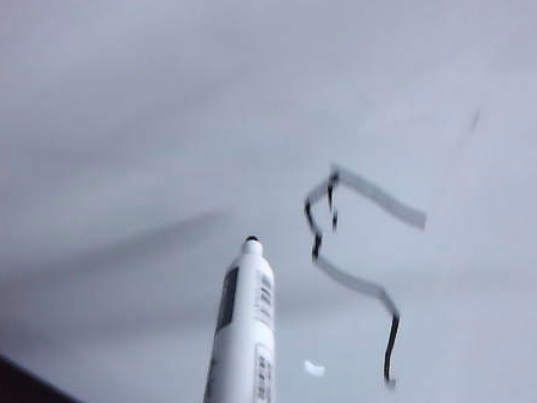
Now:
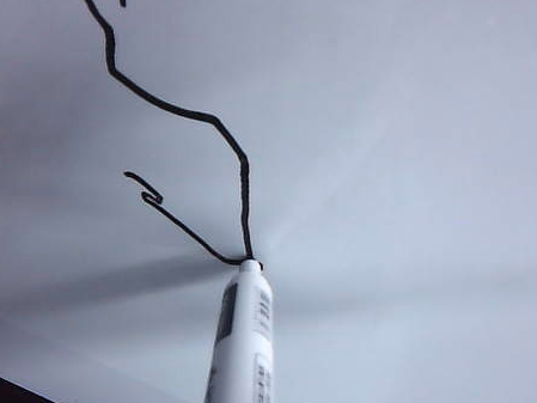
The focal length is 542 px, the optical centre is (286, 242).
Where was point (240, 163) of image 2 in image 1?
[394, 321]
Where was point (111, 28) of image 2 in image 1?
[322, 236]
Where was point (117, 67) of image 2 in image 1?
[319, 256]
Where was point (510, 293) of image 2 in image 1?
out of view
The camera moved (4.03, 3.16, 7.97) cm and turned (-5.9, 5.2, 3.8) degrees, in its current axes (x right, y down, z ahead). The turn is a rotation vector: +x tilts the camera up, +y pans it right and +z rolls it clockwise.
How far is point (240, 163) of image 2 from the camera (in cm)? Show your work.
Same point in image 1: (394, 321)
Lens distortion: small
Corrected for the turn = (394, 321) rotated by (5.9, -5.2, -3.8) degrees = (346, 258)
Shift in x = 346 − 240 = 106 px
Pixels from centre = 346 − 286 = 60 px
Depth = (focal length × move right − pixels from centre × move ahead) / shift = (542 × 4.03 − 60 × 7.97) / 106 = (2184.26 − 478.2) / 106 = 1706.06 / 106 = 16.1 cm
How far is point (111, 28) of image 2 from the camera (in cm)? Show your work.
Same point in image 1: (322, 236)
Lens distortion: small
Corrected for the turn = (322, 236) rotated by (5.9, -5.2, -3.8) degrees = (270, 179)
Shift in x = 270 − 111 = 159 px
Pixels from centre = 270 − 286 = -16 px
Depth = (focal length × move right − pixels from centre × move ahead) / shift = (542 × 4.03 − (-16) × 7.97) / 159 = (2184.26 − (-127.52)) / 159 = 2311.78 / 159 = 14.5 cm
